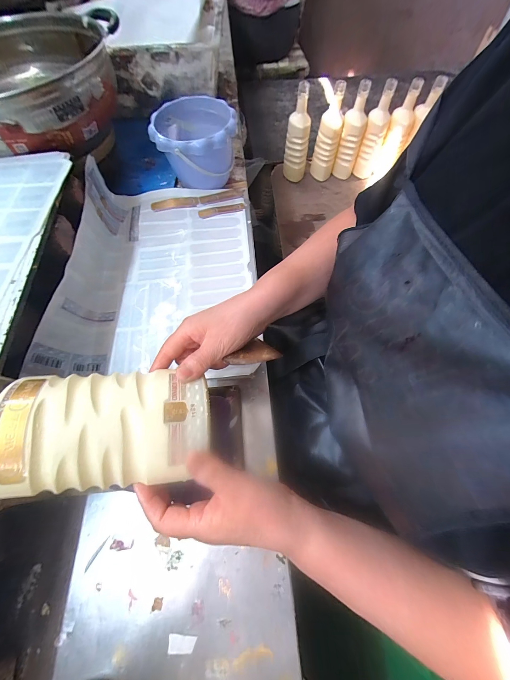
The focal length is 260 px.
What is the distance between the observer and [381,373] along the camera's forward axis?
0.684ft

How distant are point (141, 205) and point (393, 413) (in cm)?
55.6

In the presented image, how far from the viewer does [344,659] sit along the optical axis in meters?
0.439

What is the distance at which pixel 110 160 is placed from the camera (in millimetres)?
523

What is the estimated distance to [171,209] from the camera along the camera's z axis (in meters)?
0.509

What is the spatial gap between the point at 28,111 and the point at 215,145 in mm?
258

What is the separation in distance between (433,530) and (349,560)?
77 millimetres

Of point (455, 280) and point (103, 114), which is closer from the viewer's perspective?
point (455, 280)

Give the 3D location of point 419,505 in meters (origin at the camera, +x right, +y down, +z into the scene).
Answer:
(0.123, 0.123, 0.194)

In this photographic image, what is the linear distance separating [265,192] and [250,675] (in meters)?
1.357

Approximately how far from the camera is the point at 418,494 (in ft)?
0.639

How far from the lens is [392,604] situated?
212 mm

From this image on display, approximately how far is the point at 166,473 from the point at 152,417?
0.177ft

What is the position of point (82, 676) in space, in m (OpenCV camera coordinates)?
(-0.172, 0.336, 0.261)

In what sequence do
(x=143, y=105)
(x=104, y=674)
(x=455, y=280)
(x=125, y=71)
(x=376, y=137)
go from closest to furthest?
(x=455, y=280) < (x=104, y=674) < (x=125, y=71) < (x=143, y=105) < (x=376, y=137)

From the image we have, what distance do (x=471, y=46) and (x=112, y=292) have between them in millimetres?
2649

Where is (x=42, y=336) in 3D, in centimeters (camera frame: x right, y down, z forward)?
(-29.0, -0.5, 35.7)

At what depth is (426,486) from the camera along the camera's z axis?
18.9 centimetres

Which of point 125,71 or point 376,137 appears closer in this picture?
point 125,71

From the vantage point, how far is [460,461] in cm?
17.0

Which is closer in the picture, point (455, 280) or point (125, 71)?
point (455, 280)

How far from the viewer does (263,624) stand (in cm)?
27.1

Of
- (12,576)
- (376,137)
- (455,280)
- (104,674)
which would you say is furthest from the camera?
(376,137)
